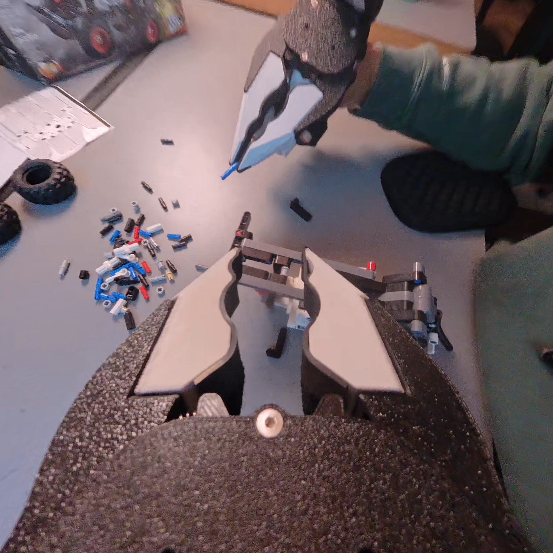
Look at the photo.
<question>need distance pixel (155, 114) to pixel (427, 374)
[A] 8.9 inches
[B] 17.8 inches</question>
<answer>B</answer>
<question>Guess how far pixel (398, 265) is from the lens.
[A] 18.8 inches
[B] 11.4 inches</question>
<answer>B</answer>
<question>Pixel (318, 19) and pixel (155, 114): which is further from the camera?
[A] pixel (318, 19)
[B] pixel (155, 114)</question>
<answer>B</answer>
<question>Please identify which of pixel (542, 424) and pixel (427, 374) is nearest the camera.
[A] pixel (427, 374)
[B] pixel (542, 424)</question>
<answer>A</answer>
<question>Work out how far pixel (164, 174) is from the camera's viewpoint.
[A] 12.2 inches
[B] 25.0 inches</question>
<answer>A</answer>
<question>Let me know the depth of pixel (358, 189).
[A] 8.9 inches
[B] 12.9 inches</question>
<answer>B</answer>
